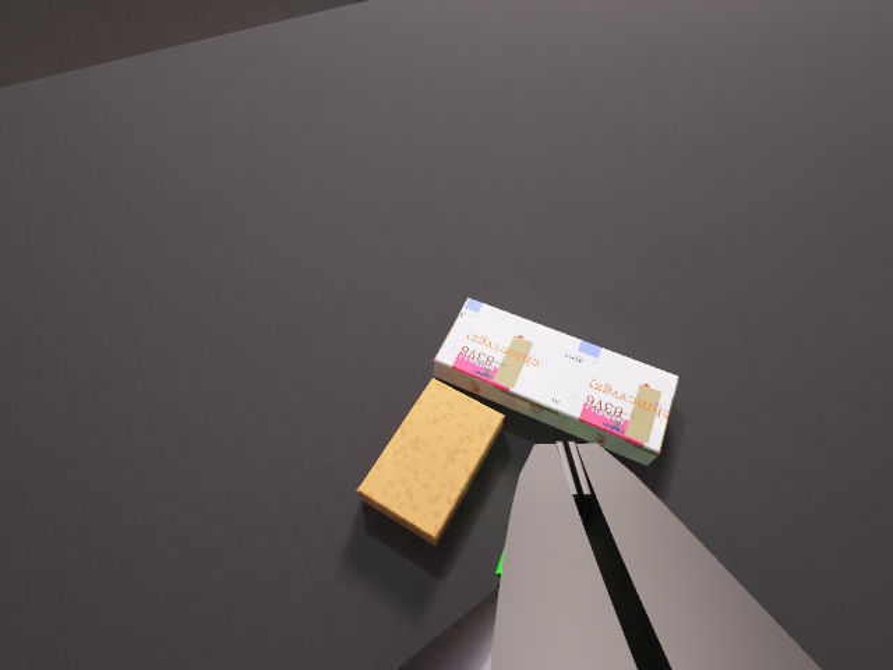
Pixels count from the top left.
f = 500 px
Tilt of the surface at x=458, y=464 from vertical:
90°
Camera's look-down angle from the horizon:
58°
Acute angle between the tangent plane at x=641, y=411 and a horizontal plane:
0°
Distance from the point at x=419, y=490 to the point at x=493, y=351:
0.07 m
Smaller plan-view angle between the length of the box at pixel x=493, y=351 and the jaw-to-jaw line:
26°
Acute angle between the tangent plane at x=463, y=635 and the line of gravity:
32°
